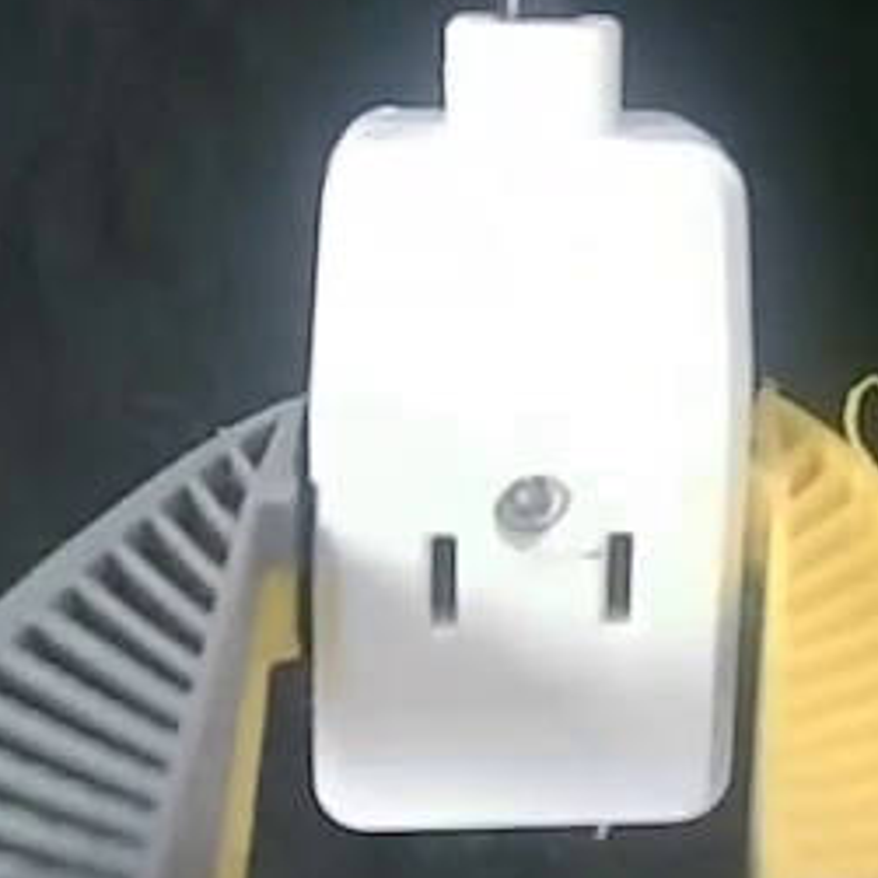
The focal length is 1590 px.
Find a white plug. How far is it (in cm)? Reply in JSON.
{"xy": [536, 365], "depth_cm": 11.3}
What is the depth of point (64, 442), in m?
0.150
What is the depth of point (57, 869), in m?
0.082
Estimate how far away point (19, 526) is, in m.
0.150
